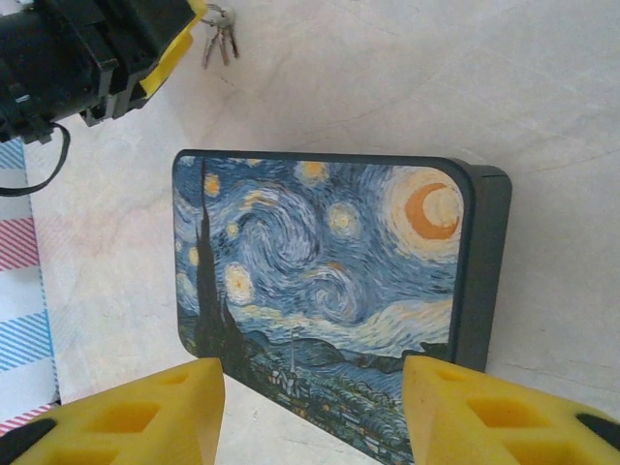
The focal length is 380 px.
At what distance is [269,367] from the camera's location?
196 millimetres

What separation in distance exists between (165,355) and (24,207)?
0.470 meters

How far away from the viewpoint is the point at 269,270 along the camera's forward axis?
186mm

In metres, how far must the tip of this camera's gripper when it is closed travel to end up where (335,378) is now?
0.083

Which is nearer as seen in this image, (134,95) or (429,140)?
(429,140)

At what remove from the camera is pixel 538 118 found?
0.566 feet

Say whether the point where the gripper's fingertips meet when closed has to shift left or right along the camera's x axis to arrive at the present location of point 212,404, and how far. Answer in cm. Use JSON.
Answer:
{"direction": "left", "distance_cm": 2.2}

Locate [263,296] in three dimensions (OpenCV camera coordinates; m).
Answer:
(-0.021, 0.032, 0.192)

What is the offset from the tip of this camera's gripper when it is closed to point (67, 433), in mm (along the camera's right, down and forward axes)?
(-40, -3, -33)

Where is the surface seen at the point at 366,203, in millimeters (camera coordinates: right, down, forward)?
(24, -12, 148)

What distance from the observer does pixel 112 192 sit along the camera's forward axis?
1.445 feet

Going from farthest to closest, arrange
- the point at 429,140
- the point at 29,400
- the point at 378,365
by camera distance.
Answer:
the point at 29,400
the point at 429,140
the point at 378,365

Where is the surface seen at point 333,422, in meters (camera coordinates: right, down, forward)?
(0.013, 0.087, 0.174)

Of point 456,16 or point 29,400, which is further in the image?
point 29,400

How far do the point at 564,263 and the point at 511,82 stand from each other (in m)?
0.088

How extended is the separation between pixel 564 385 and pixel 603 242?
0.070m

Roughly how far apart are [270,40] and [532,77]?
0.559 ft

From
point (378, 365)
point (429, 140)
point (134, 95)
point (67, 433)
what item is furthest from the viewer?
point (134, 95)

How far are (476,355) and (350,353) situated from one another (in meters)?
0.057

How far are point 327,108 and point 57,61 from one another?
154 mm

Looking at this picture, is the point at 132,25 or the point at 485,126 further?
the point at 132,25

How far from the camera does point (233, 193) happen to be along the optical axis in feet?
0.641

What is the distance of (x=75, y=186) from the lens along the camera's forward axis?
50.9cm

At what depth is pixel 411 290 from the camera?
14.1 cm

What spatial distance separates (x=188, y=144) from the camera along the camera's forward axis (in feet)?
1.112

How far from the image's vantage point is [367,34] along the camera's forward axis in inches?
8.62

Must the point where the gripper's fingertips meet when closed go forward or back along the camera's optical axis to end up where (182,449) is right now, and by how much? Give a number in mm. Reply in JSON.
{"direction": "back", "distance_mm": 26}
